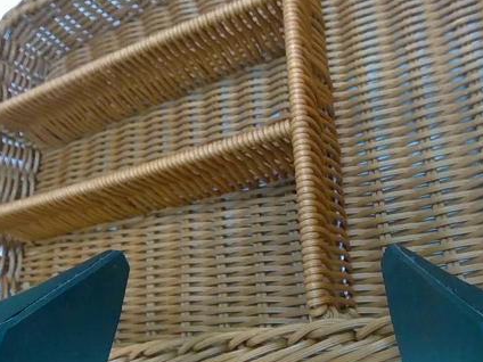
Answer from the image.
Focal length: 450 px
With respect to the gripper, is the wicker tray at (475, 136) located on the left or on the right?
right
Robot self-check: advance 50 millimetres in gripper direction; still short of the wicker tray? Reply YES or NO.
YES
